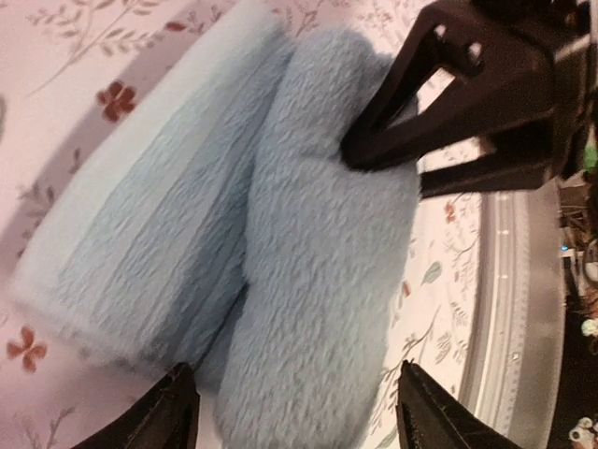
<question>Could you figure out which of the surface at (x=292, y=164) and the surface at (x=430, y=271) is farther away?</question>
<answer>The surface at (x=430, y=271) is more distant.</answer>
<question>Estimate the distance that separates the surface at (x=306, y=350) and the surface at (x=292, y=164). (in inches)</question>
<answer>The distance is about 2.5 inches.</answer>
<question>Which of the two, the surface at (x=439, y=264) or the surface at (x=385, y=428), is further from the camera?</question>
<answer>The surface at (x=439, y=264) is deeper.</answer>
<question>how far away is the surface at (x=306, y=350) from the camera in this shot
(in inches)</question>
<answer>Estimated at 3.6 inches.</answer>
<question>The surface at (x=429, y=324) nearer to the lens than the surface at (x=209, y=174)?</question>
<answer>no</answer>
